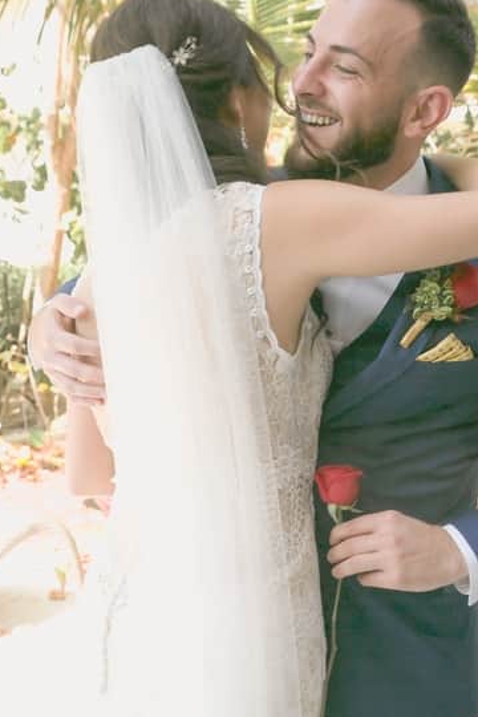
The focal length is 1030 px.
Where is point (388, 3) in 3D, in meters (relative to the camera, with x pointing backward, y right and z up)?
(-1.56, 0.21, 0.50)

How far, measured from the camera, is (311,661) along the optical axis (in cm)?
152

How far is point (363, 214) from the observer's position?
1.33 meters

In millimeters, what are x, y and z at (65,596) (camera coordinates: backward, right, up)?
(-4730, -815, -1116)

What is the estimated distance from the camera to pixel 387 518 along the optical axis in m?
1.44

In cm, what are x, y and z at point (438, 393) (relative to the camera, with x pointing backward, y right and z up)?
(-149, 29, -5)

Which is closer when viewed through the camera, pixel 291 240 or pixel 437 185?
pixel 291 240

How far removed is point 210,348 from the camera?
4.46 ft

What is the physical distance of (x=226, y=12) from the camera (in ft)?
4.92

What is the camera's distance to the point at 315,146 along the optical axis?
160cm

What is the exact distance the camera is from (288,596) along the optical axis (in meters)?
1.46

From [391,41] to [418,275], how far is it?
1.13 ft

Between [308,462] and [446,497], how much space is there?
0.80 feet

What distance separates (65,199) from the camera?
7.49 metres

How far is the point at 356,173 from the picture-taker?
162 centimetres

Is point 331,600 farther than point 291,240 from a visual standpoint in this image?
Yes

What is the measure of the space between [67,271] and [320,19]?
6.79 meters

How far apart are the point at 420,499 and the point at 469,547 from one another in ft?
0.52

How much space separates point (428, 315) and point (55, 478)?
18.2 ft

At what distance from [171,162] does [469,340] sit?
1.57 feet
